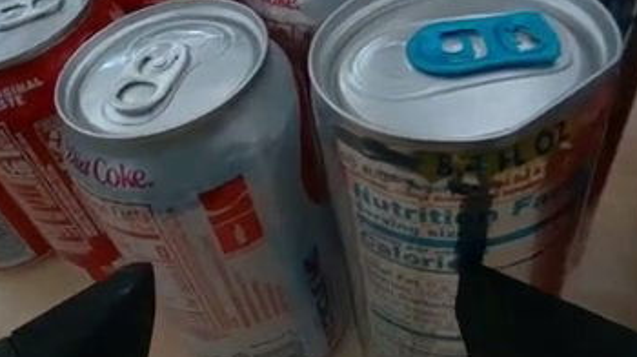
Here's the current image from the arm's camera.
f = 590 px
(1) Of the silver Diet Coke can at [190, 177] or the slim blue-tabbed can at [470, 170], which one would someone be wrong to call the one on the right in this photo?
Solution: The silver Diet Coke can.
(2) To crop the silver Diet Coke can at [190, 177] out of this picture while leaving the slim blue-tabbed can at [470, 170] in, which edge, right or left, should the crop come from?
Solution: Left.
